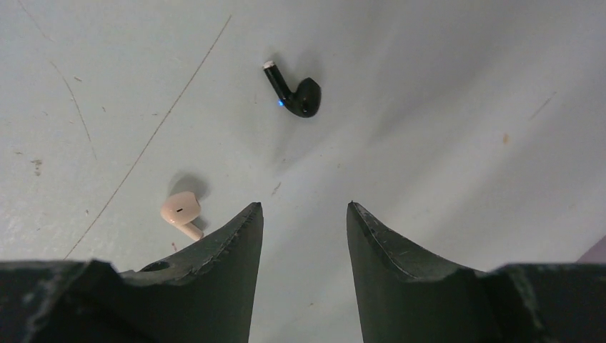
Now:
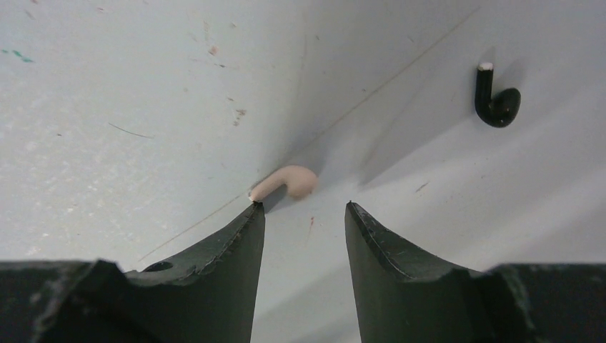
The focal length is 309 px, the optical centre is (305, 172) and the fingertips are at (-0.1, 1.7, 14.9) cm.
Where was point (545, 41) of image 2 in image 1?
[321, 28]
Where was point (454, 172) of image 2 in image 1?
[303, 168]
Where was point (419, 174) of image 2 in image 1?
[266, 177]
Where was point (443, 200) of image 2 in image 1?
[307, 197]
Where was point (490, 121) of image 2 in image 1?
[301, 113]
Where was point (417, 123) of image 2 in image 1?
[231, 131]
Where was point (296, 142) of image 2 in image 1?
[112, 177]
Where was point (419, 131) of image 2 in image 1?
[237, 138]
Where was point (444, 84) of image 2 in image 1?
[238, 89]
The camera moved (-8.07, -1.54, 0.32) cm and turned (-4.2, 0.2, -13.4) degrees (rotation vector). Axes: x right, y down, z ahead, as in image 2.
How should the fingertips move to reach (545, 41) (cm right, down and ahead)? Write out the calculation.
In image 1: (321, 28)
Lens distortion: small
Corrected for the turn = (321, 28) rotated by (4.2, -0.2, 13.4) degrees = (357, 8)
Disparity in x = 357 - 545 = -188 px
Pixels from centre = 357 - 305 = 52 px
Depth = (focal length * move right - pixels from centre * move ahead) / disparity = (309 * (-8.07) - 52 * 0.32) / (-188) = (-2493.63 - 16.64) / (-188) = -2510.27 / (-188) = 13.4 cm
Right of the camera: about 10.6 cm
Down from the camera: about -5.8 cm
Offset = (right, down, depth) - fingertips = (10.6, -5.8, 13.4) - (-0.1, 1.7, 14.9) = (10.7, -7.5, -1.5) cm
Between the fingers? no
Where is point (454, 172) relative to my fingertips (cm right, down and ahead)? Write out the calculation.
In image 1: (303, 168)
Lens distortion: small
Corrected for the turn = (303, 168) rotated by (4.2, -0.2, 13.4) degrees = (306, 145)
Disparity in x = 306 - 454 = -148 px
Pixels from centre = 306 - 305 = 1 px
Depth = (focal length * move right - pixels from centre * move ahead) / disparity = (309 * (-8.07) - 1 * 0.32) / (-148) = (-2493.63 - 0.32) / (-148) = -2493.95 / (-148) = 16.9 cm
Right of the camera = (x - centre x) * depth / focal length = (454 - 305) * 16.9 / 309 = 8.1 cm
Down from the camera = (y - centre y) * depth / focal length = (172 - 172) * 16.9 / 309 = 0.0 cm
Offset = (right, down, depth) - fingertips = (8.1, 0.0, 16.9) - (-0.1, 1.7, 14.9) = (8.2, -1.7, 2.0) cm
Between the fingers? no
